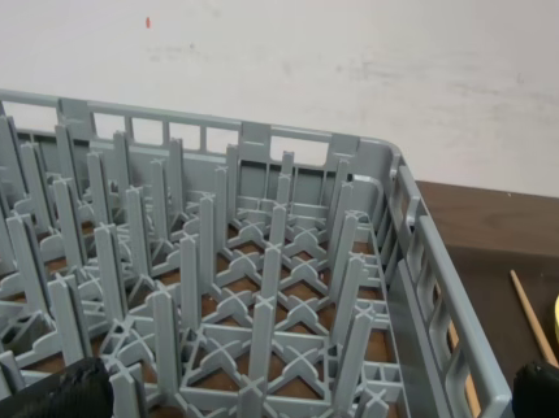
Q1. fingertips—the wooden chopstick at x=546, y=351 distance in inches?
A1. The gap is 12.6in.

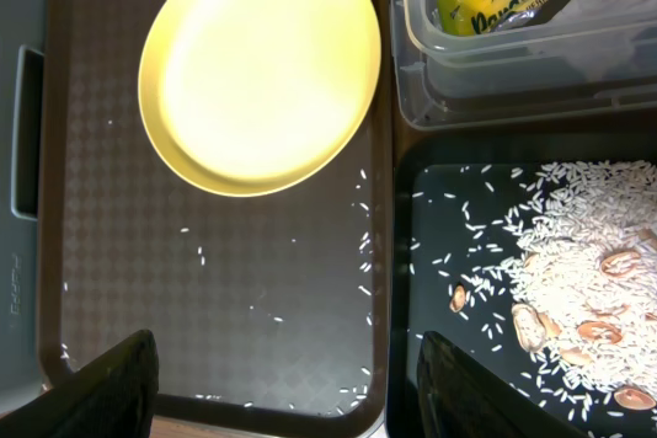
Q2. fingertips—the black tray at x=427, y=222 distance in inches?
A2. The gap is 7.5in.

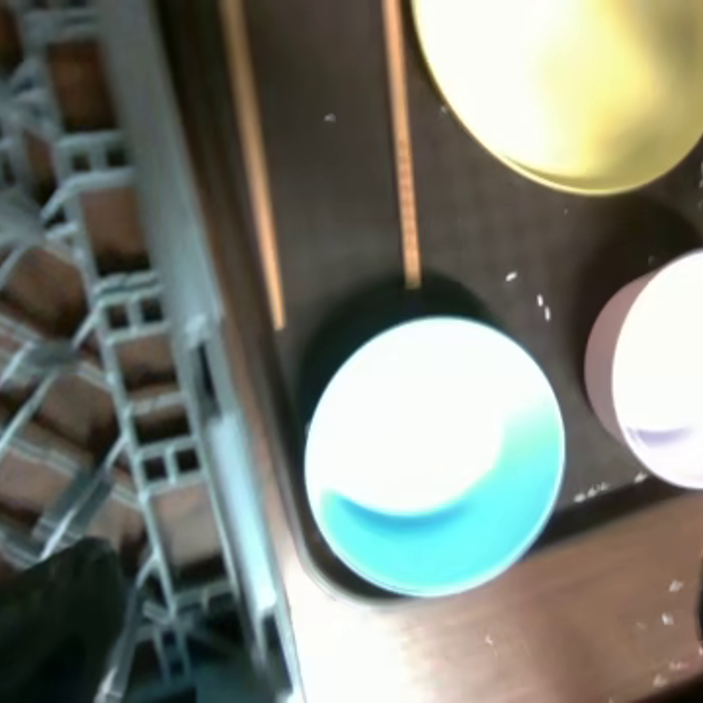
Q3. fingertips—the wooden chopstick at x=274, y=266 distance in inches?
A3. The gap is 8.7in.

